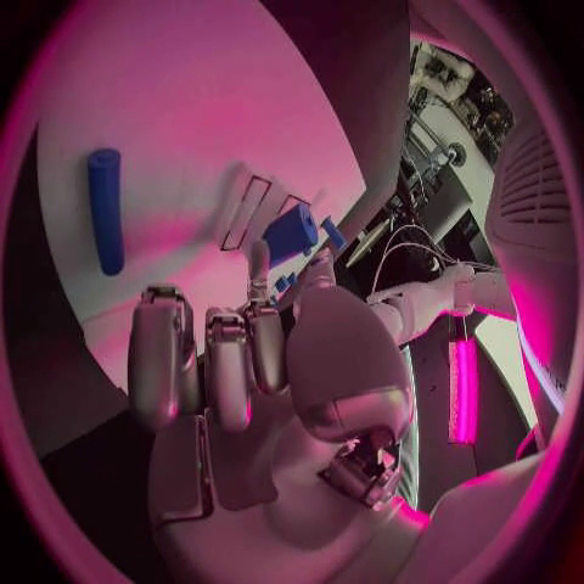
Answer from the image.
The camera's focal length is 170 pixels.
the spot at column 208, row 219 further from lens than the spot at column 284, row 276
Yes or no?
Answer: no
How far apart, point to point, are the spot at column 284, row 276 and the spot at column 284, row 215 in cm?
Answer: In the real scene, the spot at column 284, row 276 and the spot at column 284, row 215 are separated by 17.7 cm, point to point.
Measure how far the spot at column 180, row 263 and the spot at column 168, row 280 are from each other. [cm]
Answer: The estimated distance from the spot at column 168, row 280 to the spot at column 180, row 263 is 1.6 cm.
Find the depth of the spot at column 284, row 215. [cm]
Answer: The spot at column 284, row 215 appears at a camera distance of 12.7 cm.
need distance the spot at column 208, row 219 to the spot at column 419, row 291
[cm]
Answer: In the real scene, the spot at column 208, row 219 and the spot at column 419, row 291 are separated by 43.6 cm, point to point.
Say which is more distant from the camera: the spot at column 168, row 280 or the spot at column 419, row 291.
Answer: Of the two, the spot at column 168, row 280 and the spot at column 419, row 291, the farther is the spot at column 419, row 291.
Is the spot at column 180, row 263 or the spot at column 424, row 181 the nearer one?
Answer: Of the spot at column 180, row 263 and the spot at column 424, row 181, the lower depth value goes to the spot at column 180, row 263.
